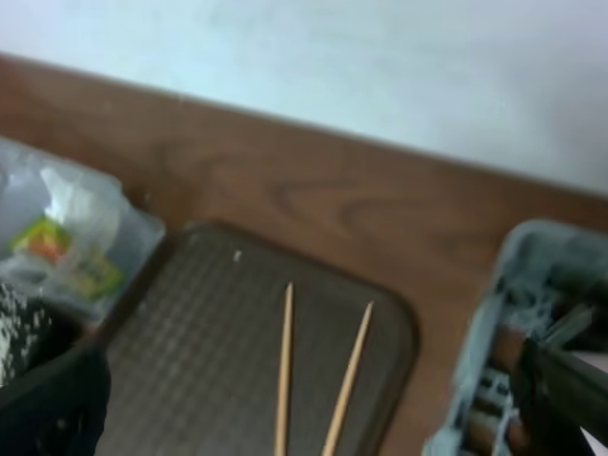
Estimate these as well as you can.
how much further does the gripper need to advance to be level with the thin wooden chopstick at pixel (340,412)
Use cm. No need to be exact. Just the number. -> 18
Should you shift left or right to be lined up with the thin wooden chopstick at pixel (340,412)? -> right
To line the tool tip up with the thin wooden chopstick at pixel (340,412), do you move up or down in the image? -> down
